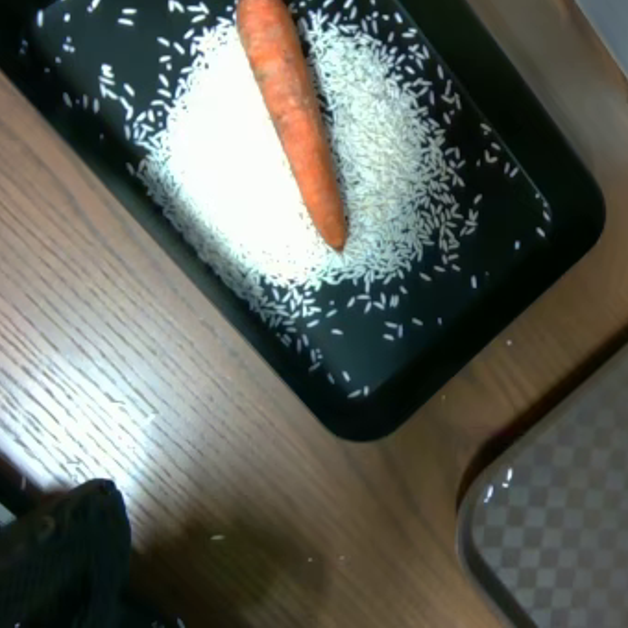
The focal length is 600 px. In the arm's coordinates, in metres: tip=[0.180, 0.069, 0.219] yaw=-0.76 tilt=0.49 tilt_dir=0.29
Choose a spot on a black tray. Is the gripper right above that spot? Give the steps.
Black tray: pixel (540, 194)
Where the gripper would land: (285, 345)
Error right in the picture ≈ 0.143 m
Error up in the picture ≈ 0.083 m
Picture right, in the arm's axes = (cos(yaw), sin(yaw)) = (cos(-0.76), sin(-0.76)) = (0.725, -0.689)
Picture up, in the arm's axes = (-sin(yaw), cos(yaw)) = (0.689, 0.725)
Move = error right × picture right + error up × picture up = 0.143 × (0.725, -0.689) + 0.083 × (0.689, 0.725) = (0.161, -0.038) m
Goal = tip + move = (0.180, 0.069) + (0.161, -0.038) = (0.341, 0.031) m
Length of the move = √(0.161² + (-0.038)²) = 0.165 m
Lined up (within 0.02 m)? 0.165 ≥ 0.02, so no
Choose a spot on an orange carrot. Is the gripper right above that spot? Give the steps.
Orange carrot: pixel (266, 26)
Where the gripper would land: (285, 345)
Error right in the picture ≈ -0.012 m
Error up in the picture ≈ 0.153 m
Picture right, in the arm's axes = (cos(yaw), sin(yaw)) = (cos(-0.76), sin(-0.76)) = (0.725, -0.689)
Picture up, in the arm's axes = (-sin(yaw), cos(yaw)) = (0.689, 0.725)
Move = error right × picture right + error up × picture up = -0.012 × (0.725, -0.689) + 0.153 × (0.689, 0.725) = (0.097, 0.119) m
Goal = tip + move = (0.180, 0.069) + (0.097, 0.119) = (0.277, 0.188) m
Length of the move = √(0.097² + 0.119²) = 0.154 m
Lined up (within 0.02 m)? 0.154 ≥ 0.02, so no
